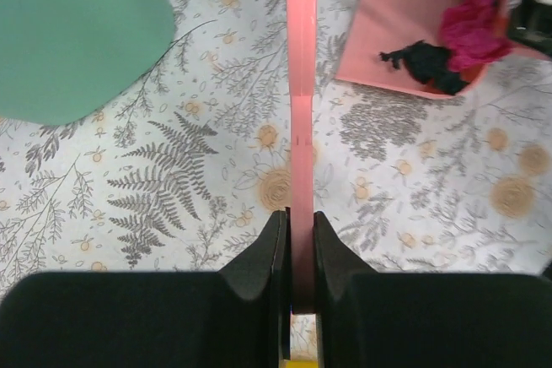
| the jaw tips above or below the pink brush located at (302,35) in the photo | below |
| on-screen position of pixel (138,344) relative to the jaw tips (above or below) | below |
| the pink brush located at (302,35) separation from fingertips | 7.0 cm |
